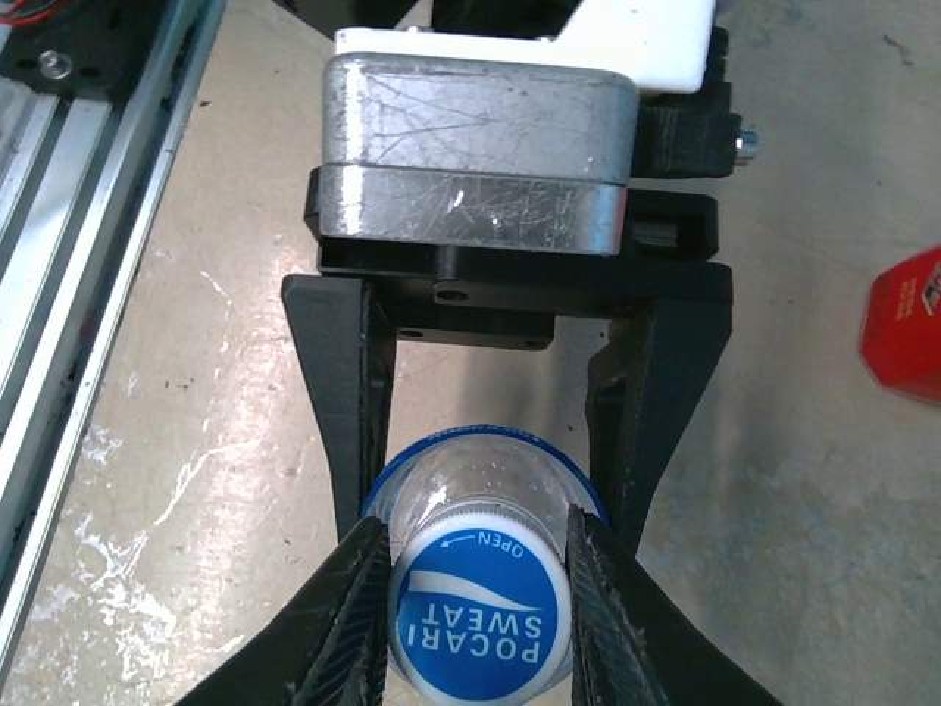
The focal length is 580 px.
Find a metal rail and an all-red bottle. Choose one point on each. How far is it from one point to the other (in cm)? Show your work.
Metal rail: at (88, 177), depth ≈ 29.5 cm
All-red bottle: at (904, 324), depth ≈ 23.4 cm
Difference across the image ≈ 38.4 cm
Depth difference = 29.5 - 23.4 = 6.1 cm
Total distance = sqrt(difference across the image^2 + depth difference^2) = sqrt(38.4^2 + 6.1^2) = 38.9 cm
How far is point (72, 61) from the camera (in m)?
0.30
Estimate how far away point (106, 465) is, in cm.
25.5
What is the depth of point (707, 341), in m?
0.13
